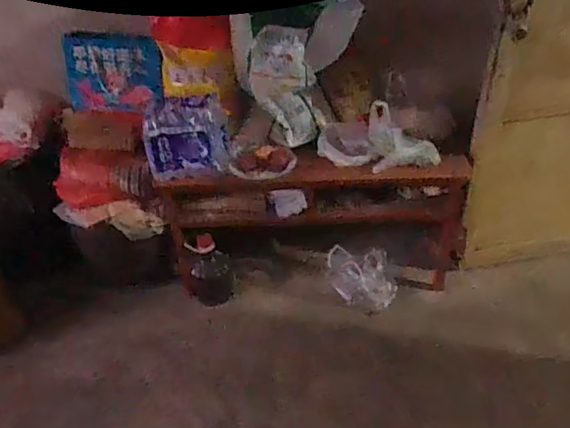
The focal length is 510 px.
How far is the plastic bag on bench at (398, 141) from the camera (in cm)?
163.3
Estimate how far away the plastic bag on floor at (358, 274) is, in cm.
184.3
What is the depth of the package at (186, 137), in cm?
159.6
